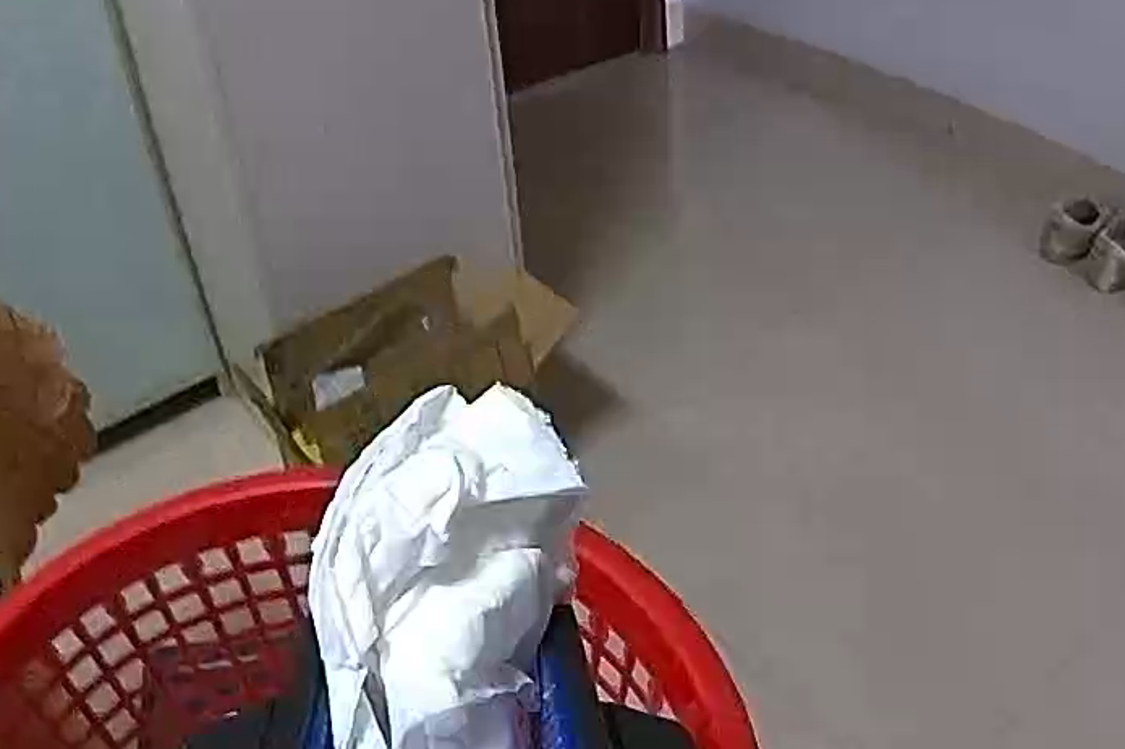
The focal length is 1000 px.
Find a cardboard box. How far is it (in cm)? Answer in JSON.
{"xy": [355, 363], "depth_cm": 108.9}
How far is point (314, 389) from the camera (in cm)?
107.5
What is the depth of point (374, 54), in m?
0.945
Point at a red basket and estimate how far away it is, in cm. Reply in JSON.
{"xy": [157, 625], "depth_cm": 27.4}
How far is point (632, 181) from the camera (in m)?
1.737
